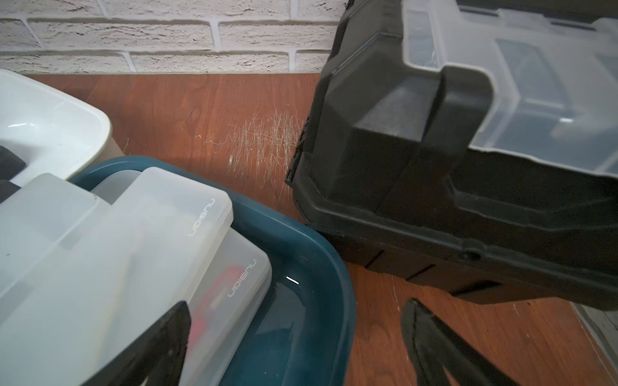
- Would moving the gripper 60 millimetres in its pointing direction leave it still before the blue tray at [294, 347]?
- No
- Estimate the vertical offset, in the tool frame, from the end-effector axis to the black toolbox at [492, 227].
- Up by 23 millimetres
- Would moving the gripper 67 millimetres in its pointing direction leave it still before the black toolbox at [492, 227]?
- No
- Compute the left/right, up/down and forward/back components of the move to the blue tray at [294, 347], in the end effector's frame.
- Left by 4 millimetres / down by 93 millimetres / forward by 39 millimetres
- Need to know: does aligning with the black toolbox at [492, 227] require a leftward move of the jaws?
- No
